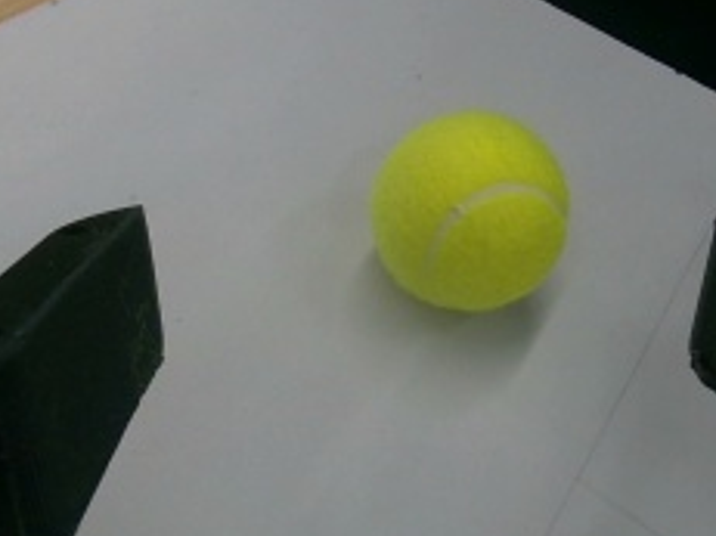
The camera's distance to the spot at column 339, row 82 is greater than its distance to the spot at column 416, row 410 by 9.9 centimeters.
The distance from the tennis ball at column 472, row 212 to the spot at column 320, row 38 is 17.4 centimeters.
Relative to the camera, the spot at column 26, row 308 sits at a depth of 7.3 centimeters.
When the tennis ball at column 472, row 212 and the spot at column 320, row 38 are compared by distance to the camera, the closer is the tennis ball at column 472, row 212.
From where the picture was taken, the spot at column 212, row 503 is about 19.0 centimeters away.
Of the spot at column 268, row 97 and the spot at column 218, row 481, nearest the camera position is the spot at column 218, row 481.
